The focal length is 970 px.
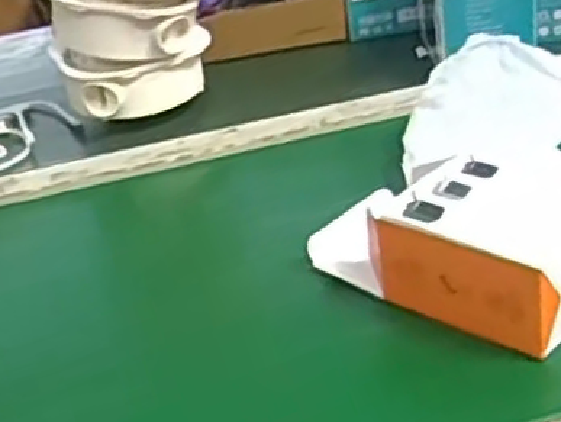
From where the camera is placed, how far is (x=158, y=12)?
827 mm

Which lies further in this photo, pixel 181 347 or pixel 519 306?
pixel 181 347

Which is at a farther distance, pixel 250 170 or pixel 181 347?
pixel 250 170

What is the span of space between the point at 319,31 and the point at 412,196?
0.459 metres

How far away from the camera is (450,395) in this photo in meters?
0.628

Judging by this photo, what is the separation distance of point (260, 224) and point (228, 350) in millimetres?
120

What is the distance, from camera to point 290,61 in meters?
1.031

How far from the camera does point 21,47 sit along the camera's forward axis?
1.172 m

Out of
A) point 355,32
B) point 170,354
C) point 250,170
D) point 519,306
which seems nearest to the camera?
point 519,306

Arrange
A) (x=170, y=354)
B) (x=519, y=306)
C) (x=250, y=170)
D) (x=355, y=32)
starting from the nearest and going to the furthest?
1. (x=519, y=306)
2. (x=170, y=354)
3. (x=250, y=170)
4. (x=355, y=32)

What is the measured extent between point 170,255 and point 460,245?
0.378 metres

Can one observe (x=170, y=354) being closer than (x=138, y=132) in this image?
Yes

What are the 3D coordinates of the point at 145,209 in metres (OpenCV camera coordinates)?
(-0.128, -0.002, 0.928)

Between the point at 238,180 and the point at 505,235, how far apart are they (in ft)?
1.228

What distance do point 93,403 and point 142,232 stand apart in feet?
0.569

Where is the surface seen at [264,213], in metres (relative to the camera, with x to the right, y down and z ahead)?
(-0.014, 0.002, 0.872)

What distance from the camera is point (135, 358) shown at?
2.711 ft

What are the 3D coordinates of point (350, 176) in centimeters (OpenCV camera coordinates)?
(6.0, -3.0, 84.5)

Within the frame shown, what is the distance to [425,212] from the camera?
0.597 meters

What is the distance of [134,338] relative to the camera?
0.838 metres

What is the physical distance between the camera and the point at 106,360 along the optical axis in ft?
2.731

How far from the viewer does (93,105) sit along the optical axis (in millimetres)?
884

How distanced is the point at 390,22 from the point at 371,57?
0.043m
